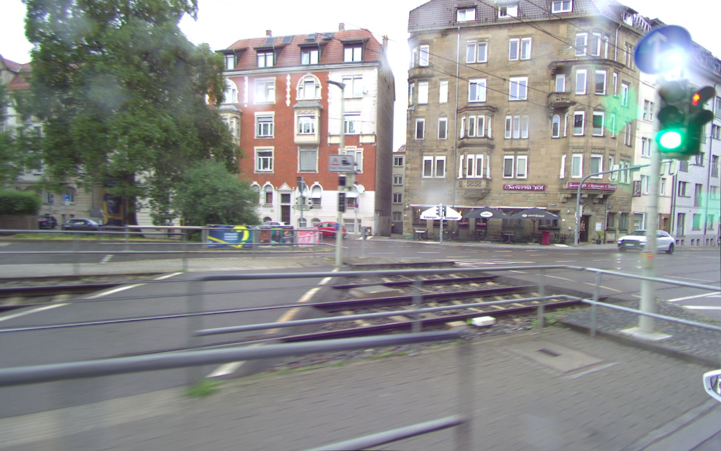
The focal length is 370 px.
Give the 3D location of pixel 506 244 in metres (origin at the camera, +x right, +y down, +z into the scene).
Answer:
(10.07, 1.11, 26.00)

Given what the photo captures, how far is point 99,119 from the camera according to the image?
16.1 meters

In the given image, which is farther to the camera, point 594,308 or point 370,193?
point 370,193

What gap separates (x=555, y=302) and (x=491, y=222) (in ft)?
92.0

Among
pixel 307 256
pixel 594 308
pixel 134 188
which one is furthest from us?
pixel 134 188

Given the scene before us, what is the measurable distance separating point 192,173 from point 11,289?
1159 centimetres

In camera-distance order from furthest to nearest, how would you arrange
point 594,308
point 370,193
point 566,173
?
point 370,193, point 566,173, point 594,308

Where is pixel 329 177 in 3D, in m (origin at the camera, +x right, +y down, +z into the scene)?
(-3.36, -4.90, 37.46)

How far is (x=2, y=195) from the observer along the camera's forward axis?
20442 millimetres

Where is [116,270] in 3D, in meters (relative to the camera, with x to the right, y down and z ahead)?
(-5.54, 0.91, 8.30)

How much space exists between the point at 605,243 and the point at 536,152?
9.33 metres

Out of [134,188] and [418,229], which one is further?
[418,229]

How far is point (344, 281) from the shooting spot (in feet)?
29.4

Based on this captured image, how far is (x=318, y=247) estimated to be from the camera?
18268 millimetres

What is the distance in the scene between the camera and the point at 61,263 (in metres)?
9.06

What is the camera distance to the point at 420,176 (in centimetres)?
3551

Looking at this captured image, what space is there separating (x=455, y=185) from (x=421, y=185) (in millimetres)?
3106

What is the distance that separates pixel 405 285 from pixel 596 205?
104 feet

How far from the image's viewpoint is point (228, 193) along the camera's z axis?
17458 mm

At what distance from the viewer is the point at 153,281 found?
7.38 metres

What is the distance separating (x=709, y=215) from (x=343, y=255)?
56069 mm

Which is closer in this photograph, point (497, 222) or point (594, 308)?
point (594, 308)

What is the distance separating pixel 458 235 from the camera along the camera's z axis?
3375cm
